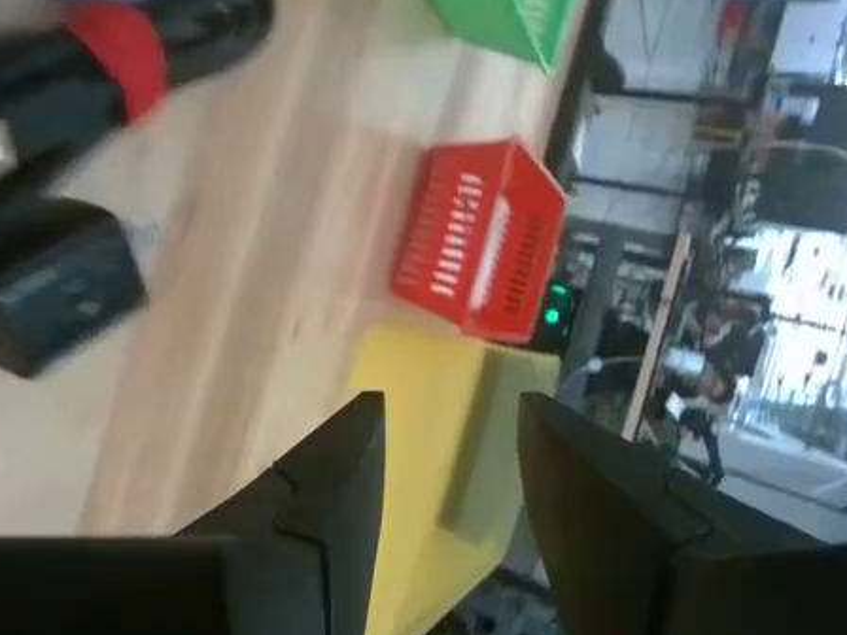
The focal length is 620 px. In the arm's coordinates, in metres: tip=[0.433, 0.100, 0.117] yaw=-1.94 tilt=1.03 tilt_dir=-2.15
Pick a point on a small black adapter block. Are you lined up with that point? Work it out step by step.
Small black adapter block: at (44, 295)
Where the gripper would land if lowered vertically: (95, 269)
Offset right in the picture ≈ -0.015 m
Offset up in the picture ≈ 0.000 m
Picture right, in the arm's axes = (cos(yaw), sin(yaw)) = (cos(-1.94), sin(-1.94)) = (-0.361, -0.933)
Picture up, in the arm's axes = (-sin(yaw), cos(yaw)) = (0.933, -0.361)
Move = offset right × picture right + offset up × picture up = -0.015 × (-0.361, -0.933) + 0.000 × (0.933, -0.361) = (0.005, 0.014) m
Target = tip + move = (0.433, 0.100) + (0.005, 0.014) = (0.438, 0.114) m
Length of the move = √(0.005² + 0.014²) = 0.015 m
Lined up (within 0.02 m)? 0.015 < 0.02, so yes
